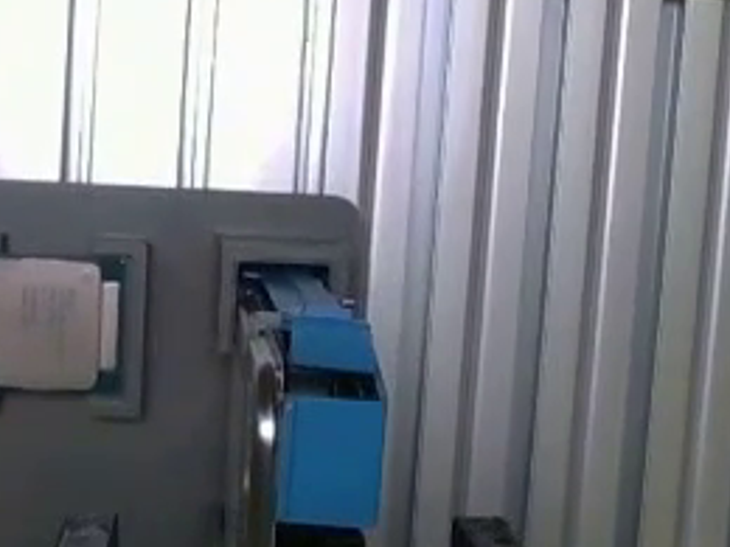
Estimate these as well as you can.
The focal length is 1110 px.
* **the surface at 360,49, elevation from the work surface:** 0 centimeters.
